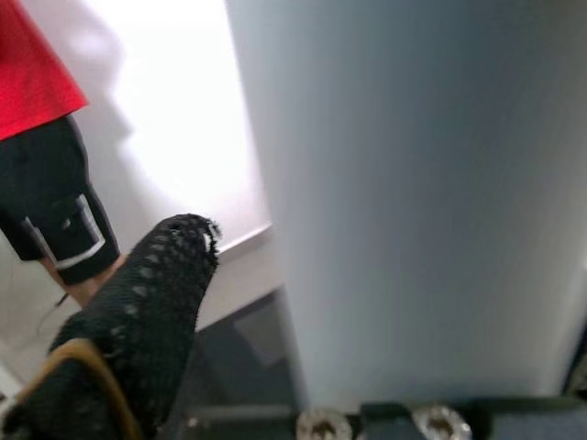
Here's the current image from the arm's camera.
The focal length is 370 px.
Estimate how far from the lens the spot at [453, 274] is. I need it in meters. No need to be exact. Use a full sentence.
The spot at [453, 274] has a depth from the camera of 0.06 meters.
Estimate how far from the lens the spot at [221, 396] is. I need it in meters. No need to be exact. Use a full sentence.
The spot at [221, 396] has a depth from the camera of 0.27 meters.
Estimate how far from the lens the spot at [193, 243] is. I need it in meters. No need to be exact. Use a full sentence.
The spot at [193, 243] has a depth from the camera of 0.08 meters.
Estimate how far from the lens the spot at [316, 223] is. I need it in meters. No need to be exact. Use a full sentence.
The spot at [316, 223] has a depth from the camera of 0.06 meters.
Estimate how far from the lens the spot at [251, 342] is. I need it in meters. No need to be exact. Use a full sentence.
The spot at [251, 342] has a depth from the camera of 0.31 meters.
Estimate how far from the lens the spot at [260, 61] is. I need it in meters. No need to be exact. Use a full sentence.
The spot at [260, 61] has a depth from the camera of 0.06 meters.
